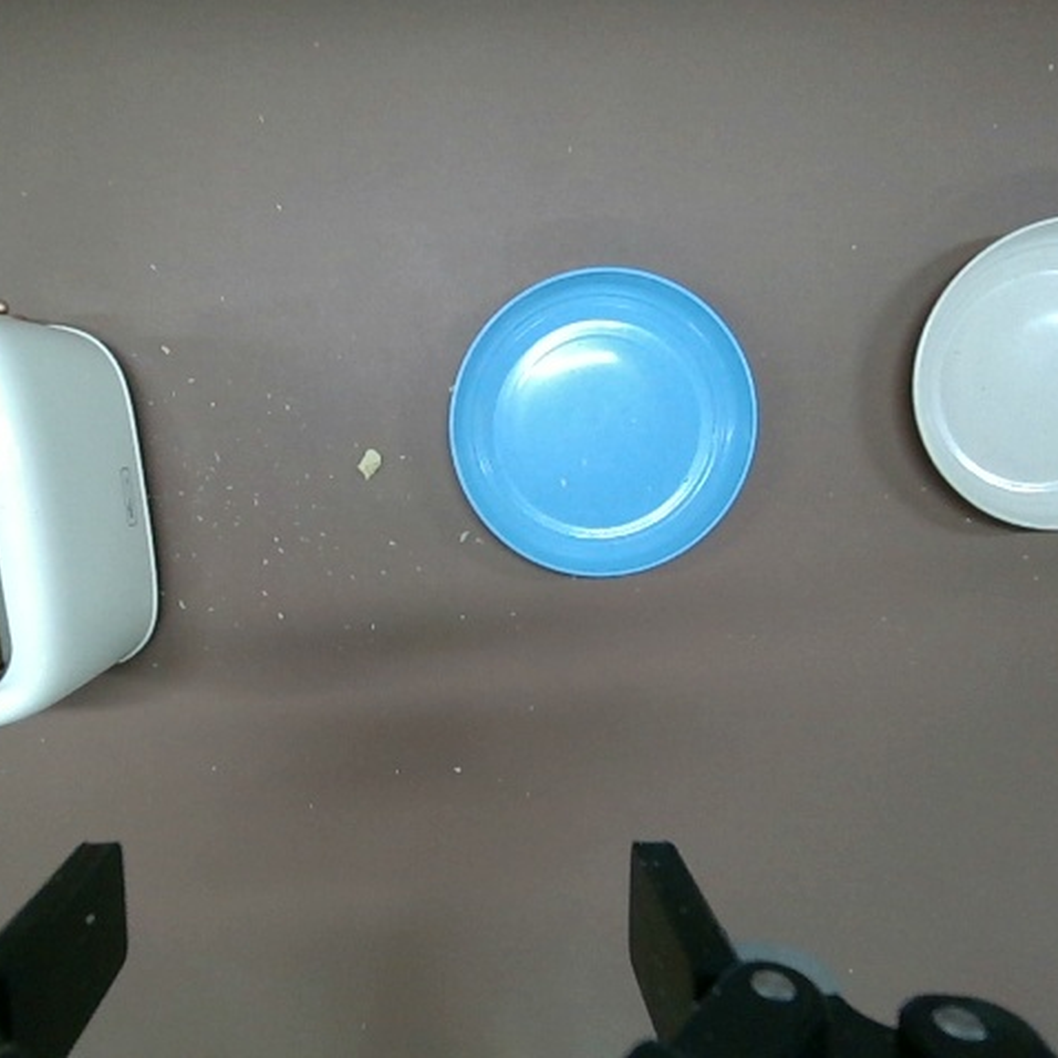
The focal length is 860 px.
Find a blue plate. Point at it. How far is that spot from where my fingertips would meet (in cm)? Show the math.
Where the fingertips would meet: pixel (381, 860), depth ≈ 16.4 cm
Blue plate: pixel (607, 423), depth ≈ 57.2 cm
Forward = object depth − fingertip depth = 57.2 − 16.4 = 40.8 cm
Right of the fingertips ≈ 12.5 cm
Down from the fingertips ≈ -13.7 cm
Straight-line distance = √(forward² + right² + down²) = √(40.8² + 12.5² + (-13.7)²) = 44.8 cm
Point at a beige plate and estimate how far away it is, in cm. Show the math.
Position in the image: (1039, 372)
Opposite edges: (1023, 229), (1023, 527)
Size in pixels = 527 − 229 = 298 px
True size ≈ 19.3 cm
Distance from the camera = focal length × true size ÷ size in pixels = 860 × 19.3 ÷ 298 = 55.7 cm
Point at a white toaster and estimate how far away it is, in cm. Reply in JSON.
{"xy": [49, 527], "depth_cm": 45.0}
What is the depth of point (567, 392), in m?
0.57
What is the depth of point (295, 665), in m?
0.61
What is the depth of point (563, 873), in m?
0.62
